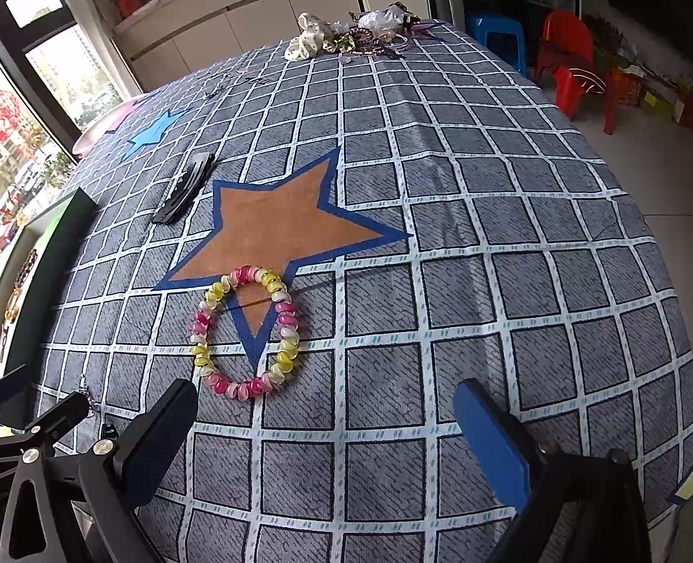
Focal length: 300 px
Query: What's the depth to the spot at pixel (335, 120)?
Result: 24.0cm.
Query: The spot at pixel (570, 374) to the spot at pixel (335, 120), how far?
Result: 25.3cm.
Query: Give me the range from the camera to the spot at pixel (570, 374).
Result: 11.1cm.
Query: For this image, is the camera closer to the spot at pixel (315, 334) or not, when compared with the spot at pixel (296, 475)? Write 1 for yes and 0 for no.
Result: 0
Query: What depth would a depth sensor at the camera report for the spot at pixel (487, 342)?
Result: 12.7cm.
Query: Estimate how far the spot at pixel (315, 334) lies from the spot at pixel (514, 512) in the physical scene.
Result: 12.8cm.
Query: Let me know the depth of the spot at pixel (478, 512).
Result: 9.0cm.
Query: How much distance separates the camera from the spot at pixel (514, 512)?
Result: 8.6cm.
